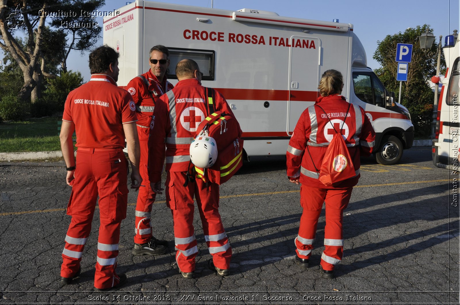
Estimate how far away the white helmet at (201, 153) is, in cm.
332.0
